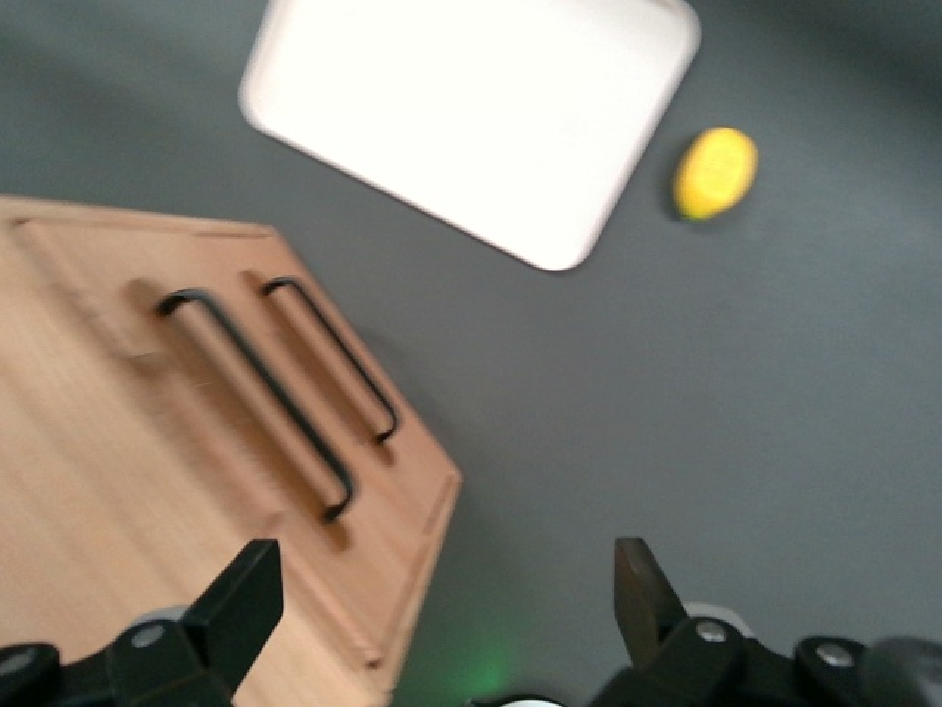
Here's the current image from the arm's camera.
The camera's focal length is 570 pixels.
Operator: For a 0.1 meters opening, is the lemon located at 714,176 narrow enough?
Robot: Yes.
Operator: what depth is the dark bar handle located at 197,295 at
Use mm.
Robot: 333
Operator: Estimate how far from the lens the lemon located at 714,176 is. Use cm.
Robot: 50.2
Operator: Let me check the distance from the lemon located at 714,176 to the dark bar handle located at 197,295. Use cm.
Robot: 43.0
